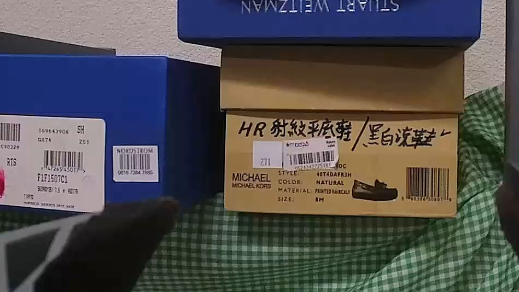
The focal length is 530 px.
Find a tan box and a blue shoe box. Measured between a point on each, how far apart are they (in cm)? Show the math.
Tan box: at (382, 165), depth: about 31.4 cm
Blue shoe box: at (319, 7), depth: about 28.3 cm
Gap in the image plane: about 9.7 cm
Depth gap = 31.4 - 28.3 = 3.1 cm
Distance = sqrt(gap in the image plane^2 + depth gap^2) = sqrt(9.7^2 + 3.1^2) = 10.2 cm
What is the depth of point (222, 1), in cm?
29.2
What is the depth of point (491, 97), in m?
0.364
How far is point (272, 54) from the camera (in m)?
0.309
